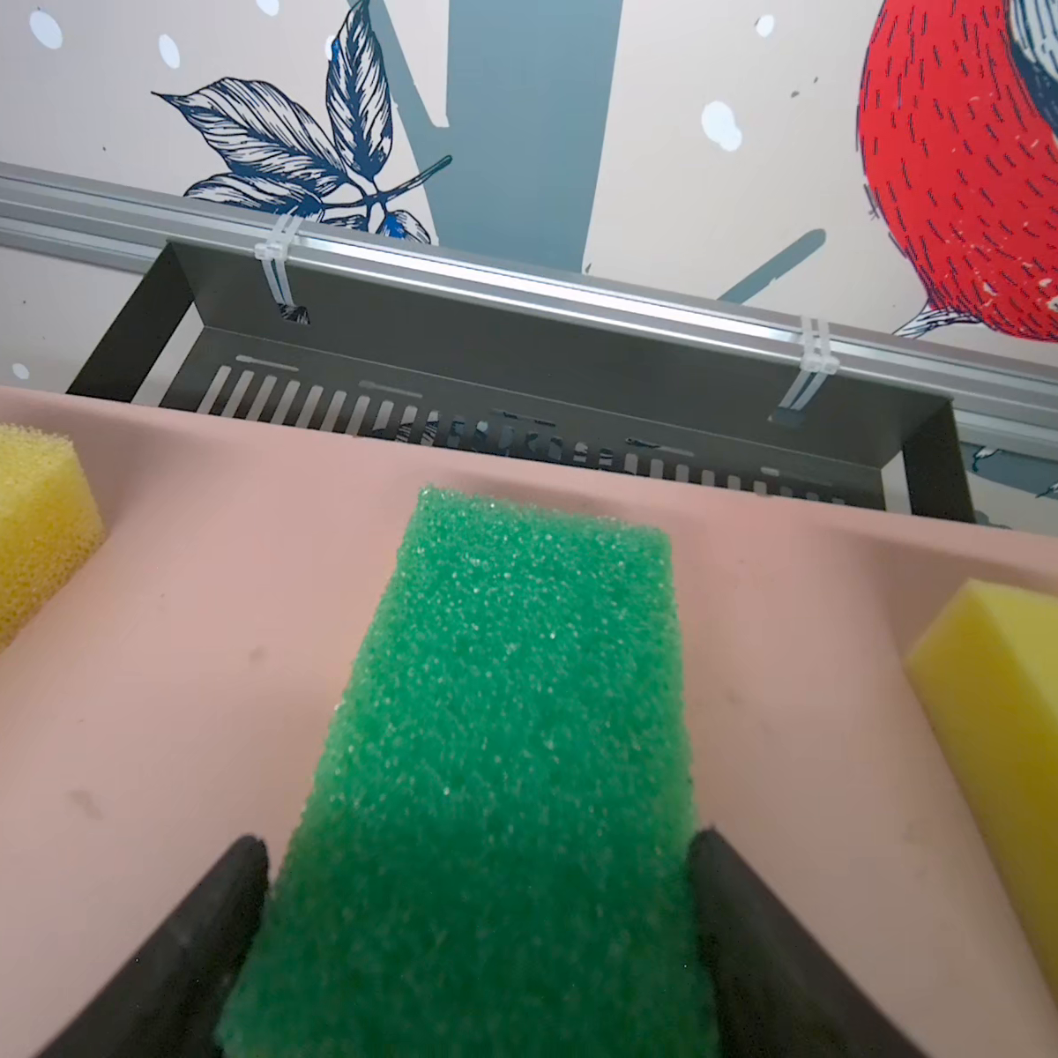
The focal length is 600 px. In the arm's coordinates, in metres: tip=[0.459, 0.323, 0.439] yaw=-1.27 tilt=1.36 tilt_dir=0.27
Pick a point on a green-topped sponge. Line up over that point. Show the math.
Green-topped sponge: pixel (478, 916)
Going straight down, the gripper lands at: (473, 860)
Gap right in the picture: about 0.000 m
Gap up in the picture: about -0.009 m
Picture right, in the arm's axes = (cos(yaw), sin(yaw)) = (cos(-1.27), sin(-1.27)) = (0.296, -0.955)
Picture up, in the arm's axes = (-sin(yaw), cos(yaw)) = (0.955, 0.296)
Move = gap right * picture right + gap up * picture up = 0.000 * (0.296, -0.955) + (-0.009) * (0.955, 0.296) = (-0.009, -0.003) m
Goal = tip + move = (0.459, 0.323) + (-0.009, -0.003) = (0.450, 0.320) m
Length of the move = sqrt((-0.009)^2 + (-0.003)^2) = 0.009 m
Already lined up (within 0.02 m)? 0.009 < 0.02, so yes
